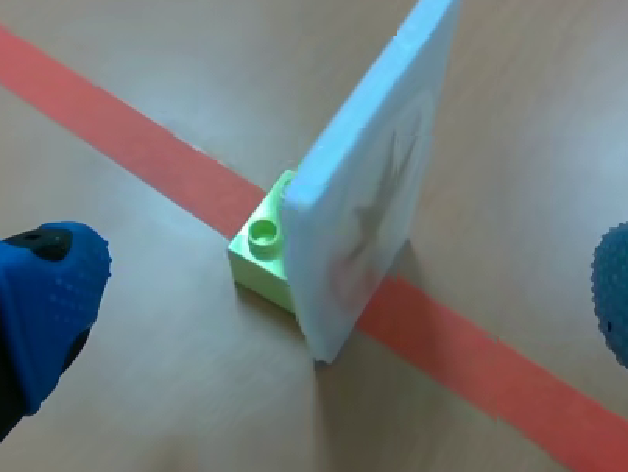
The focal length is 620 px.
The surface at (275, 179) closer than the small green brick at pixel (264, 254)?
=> No
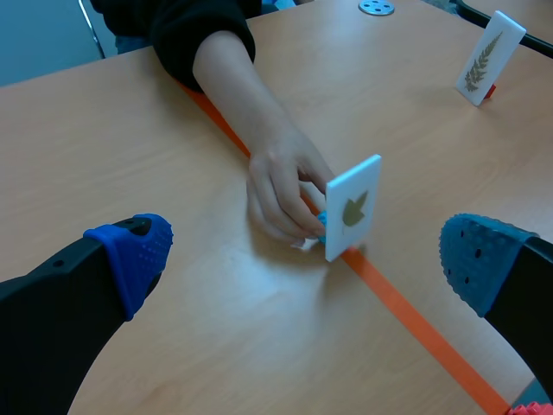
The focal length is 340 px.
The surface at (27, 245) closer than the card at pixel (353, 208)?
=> No
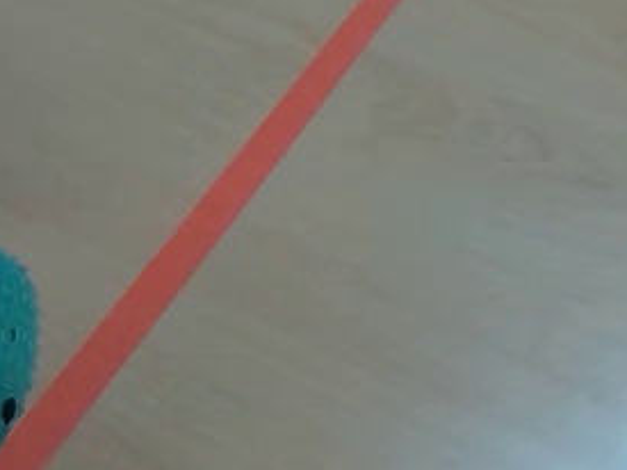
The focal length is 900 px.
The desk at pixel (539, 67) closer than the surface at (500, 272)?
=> No
